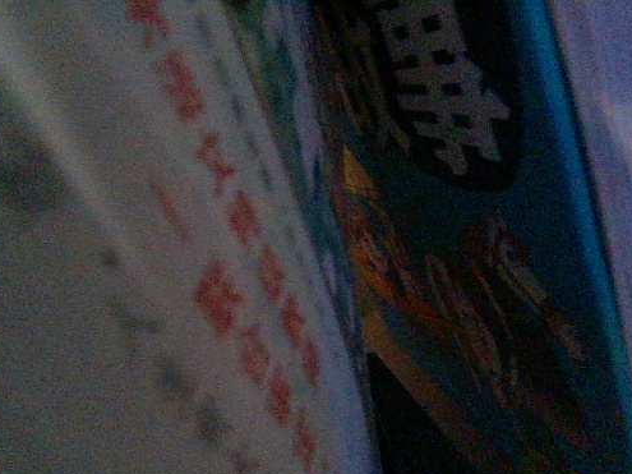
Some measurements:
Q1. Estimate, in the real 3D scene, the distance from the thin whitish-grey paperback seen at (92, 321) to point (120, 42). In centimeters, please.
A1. 2 cm

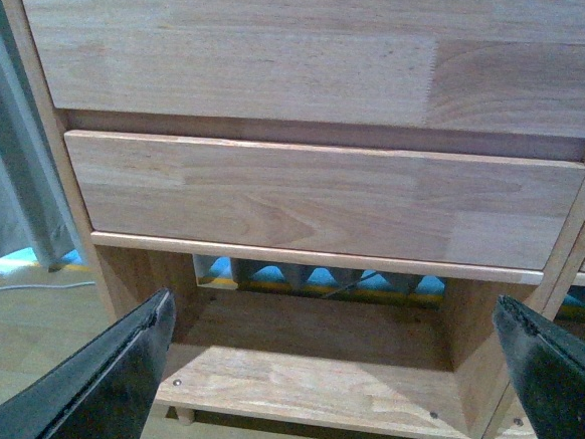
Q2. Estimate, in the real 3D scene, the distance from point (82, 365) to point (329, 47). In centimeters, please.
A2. 35 cm

